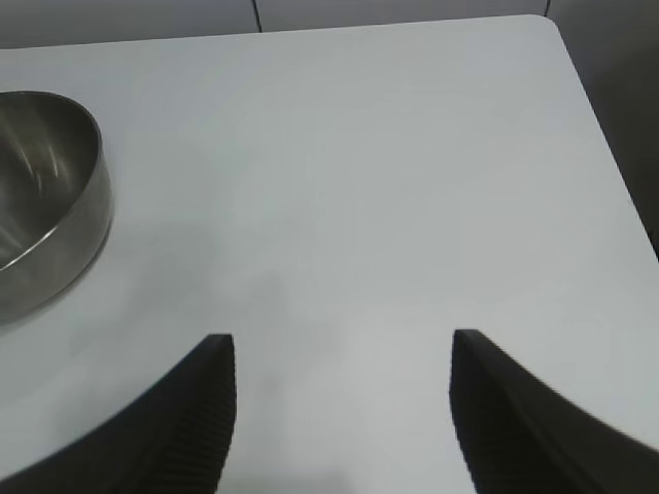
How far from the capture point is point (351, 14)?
2.019ft

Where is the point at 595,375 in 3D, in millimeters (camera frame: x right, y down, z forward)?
(155, 82, 314)

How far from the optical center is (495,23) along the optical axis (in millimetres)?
572

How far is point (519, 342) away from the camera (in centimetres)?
33.0

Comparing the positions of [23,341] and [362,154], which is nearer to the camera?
[23,341]

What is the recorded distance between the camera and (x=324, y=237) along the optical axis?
39.3 cm

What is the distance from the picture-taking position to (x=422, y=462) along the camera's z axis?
0.949 feet

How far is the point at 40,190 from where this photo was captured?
1.430ft

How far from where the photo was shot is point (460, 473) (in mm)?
285

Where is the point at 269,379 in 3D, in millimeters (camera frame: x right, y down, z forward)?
(-39, 88, 325)

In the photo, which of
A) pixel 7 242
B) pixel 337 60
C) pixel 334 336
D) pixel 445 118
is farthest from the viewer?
pixel 337 60

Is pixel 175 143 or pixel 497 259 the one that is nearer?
pixel 497 259

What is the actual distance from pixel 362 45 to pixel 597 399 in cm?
40.6

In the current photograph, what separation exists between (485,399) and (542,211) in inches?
12.92

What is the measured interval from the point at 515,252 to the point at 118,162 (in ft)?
1.094

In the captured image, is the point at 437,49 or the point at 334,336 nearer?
the point at 334,336

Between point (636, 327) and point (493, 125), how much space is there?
208 millimetres

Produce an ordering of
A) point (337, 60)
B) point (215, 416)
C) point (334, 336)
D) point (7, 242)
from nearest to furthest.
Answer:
point (215, 416), point (334, 336), point (7, 242), point (337, 60)

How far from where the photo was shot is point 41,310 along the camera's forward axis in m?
0.368

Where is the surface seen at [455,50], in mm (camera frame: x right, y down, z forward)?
(125, -189, 542)

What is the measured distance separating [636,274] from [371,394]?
0.649 ft

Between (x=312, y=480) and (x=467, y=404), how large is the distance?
0.208 m

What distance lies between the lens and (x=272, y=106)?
497 millimetres
